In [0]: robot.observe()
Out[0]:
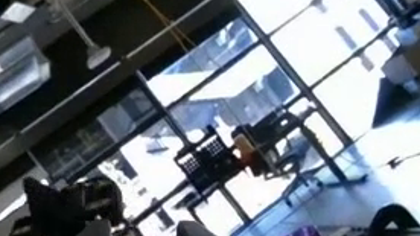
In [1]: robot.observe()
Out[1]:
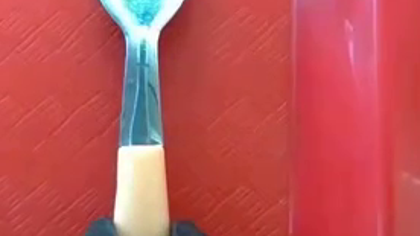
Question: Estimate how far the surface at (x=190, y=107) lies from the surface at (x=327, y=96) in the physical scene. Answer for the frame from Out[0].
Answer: That's roughly 1.34 meters.

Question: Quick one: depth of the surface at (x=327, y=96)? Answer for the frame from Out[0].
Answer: Around 5.21 meters.

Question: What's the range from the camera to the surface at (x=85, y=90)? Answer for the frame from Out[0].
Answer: Looks like 4.76 meters.

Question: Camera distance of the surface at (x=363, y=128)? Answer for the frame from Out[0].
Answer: 5.22 meters from the camera.

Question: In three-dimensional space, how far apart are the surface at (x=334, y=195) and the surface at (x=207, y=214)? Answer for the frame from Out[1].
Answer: Estimated: 0.03 meters.

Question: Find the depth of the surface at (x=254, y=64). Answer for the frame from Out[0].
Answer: Roughly 5.16 meters from the viewpoint.

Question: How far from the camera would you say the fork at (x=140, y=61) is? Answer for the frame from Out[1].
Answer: Approximately 0.11 meters.

